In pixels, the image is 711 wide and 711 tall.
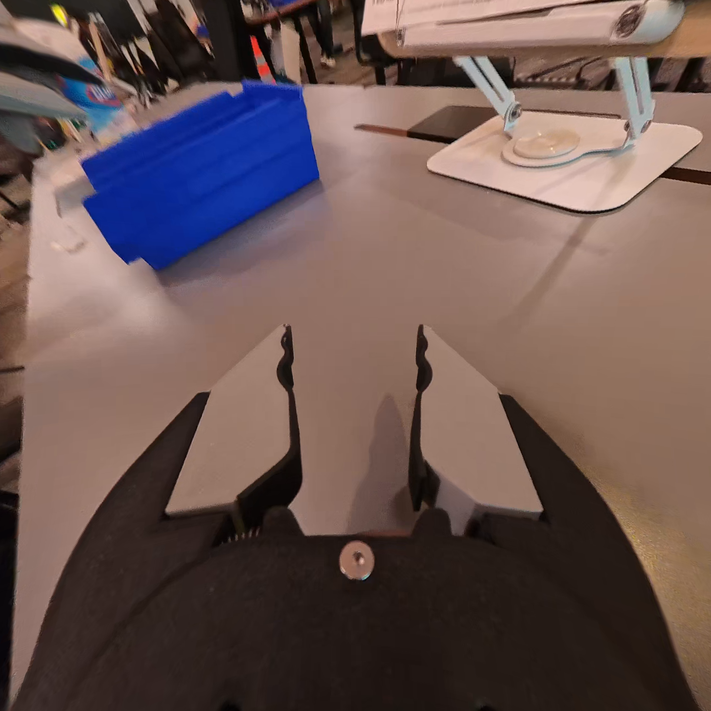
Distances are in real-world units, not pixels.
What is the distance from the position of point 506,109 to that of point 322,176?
0.817ft

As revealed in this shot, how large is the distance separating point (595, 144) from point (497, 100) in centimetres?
11.9

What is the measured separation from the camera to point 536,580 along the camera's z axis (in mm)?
47

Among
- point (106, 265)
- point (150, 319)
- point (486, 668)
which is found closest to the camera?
point (486, 668)

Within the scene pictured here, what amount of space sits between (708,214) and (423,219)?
0.223 metres

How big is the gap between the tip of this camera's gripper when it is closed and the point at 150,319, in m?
0.295

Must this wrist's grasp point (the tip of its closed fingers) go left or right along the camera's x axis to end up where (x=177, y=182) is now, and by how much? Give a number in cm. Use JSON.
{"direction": "left", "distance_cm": 20.3}

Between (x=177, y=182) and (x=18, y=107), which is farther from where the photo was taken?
(x=177, y=182)

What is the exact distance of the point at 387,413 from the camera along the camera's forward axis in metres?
0.200

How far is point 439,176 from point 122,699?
1.442ft

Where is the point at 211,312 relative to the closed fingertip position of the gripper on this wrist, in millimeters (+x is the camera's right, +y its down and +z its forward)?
(-152, -31, 161)

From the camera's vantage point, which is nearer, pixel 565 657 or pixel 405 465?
pixel 565 657

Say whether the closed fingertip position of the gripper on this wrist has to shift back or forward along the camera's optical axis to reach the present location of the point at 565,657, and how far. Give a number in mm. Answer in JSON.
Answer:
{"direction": "back", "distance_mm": 113}

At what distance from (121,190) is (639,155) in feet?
1.717

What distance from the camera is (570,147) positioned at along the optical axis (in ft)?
1.017

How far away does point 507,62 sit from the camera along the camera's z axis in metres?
1.383

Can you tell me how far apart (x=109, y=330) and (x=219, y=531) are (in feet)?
1.270

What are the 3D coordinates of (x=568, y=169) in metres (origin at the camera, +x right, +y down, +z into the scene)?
(0.216, -0.188, 0.302)

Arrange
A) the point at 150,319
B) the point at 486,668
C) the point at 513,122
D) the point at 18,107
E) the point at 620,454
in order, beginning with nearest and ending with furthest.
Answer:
1. the point at 486,668
2. the point at 620,454
3. the point at 18,107
4. the point at 150,319
5. the point at 513,122

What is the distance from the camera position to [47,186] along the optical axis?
2.834ft

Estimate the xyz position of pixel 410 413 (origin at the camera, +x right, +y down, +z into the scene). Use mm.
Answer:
(36, 38, 196)

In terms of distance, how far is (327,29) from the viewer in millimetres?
3971

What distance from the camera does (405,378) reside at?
213 mm

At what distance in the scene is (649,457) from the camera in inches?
5.94

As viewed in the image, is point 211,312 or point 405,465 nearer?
point 405,465

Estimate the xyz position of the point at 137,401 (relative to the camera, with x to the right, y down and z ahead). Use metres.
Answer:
(-0.193, 0.040, 0.264)

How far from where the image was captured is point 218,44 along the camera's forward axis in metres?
1.772
